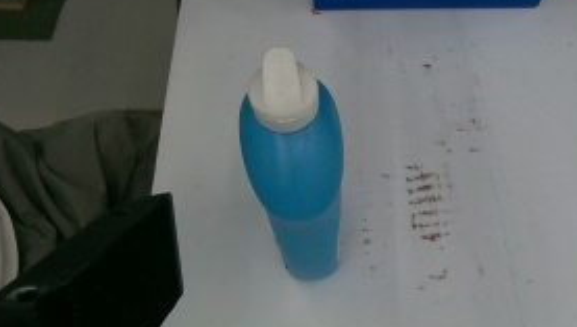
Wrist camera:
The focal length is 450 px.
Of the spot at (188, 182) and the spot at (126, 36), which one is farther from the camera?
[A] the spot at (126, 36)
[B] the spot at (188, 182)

[A]

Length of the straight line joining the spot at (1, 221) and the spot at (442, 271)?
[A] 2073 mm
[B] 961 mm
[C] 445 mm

[C]

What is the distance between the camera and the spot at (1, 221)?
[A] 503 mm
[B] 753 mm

[A]

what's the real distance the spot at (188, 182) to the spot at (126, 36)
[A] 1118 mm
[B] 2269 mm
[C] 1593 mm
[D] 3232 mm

[A]

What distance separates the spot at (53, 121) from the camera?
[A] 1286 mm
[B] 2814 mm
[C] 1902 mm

[A]

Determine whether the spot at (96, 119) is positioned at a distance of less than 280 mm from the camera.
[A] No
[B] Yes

[A]

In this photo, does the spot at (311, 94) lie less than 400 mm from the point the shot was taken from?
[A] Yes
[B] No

[A]

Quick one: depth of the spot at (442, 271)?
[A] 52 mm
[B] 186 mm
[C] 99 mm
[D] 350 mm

[D]

